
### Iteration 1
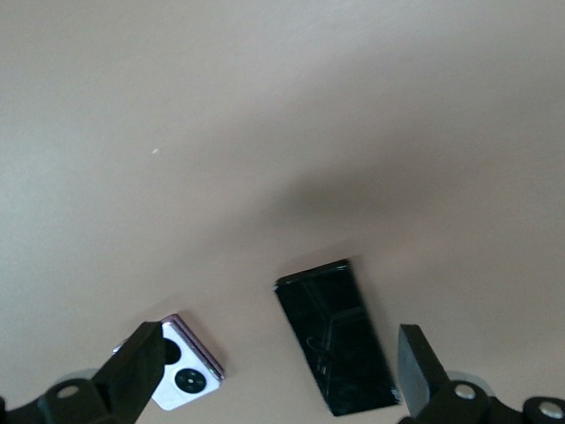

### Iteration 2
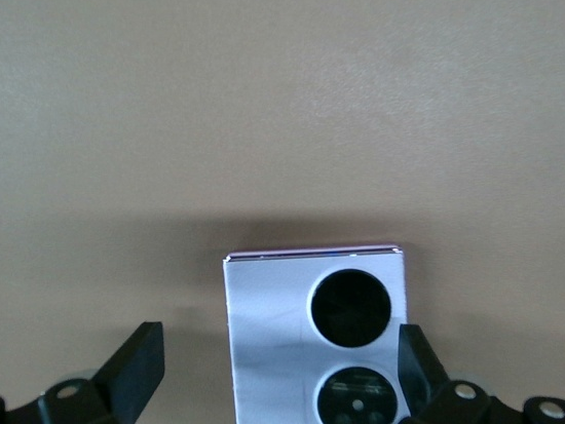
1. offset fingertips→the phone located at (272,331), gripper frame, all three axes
4 millimeters to the left, then 2 millimeters up, then 3 millimeters back
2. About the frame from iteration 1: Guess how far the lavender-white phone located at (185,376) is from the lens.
380 millimeters
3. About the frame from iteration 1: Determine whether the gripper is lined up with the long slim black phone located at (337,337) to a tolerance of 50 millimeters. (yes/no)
no
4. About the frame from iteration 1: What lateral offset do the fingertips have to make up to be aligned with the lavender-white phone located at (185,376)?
107 millimeters to the left
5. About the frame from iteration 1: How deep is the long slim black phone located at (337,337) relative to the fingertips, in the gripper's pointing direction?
185 millimeters
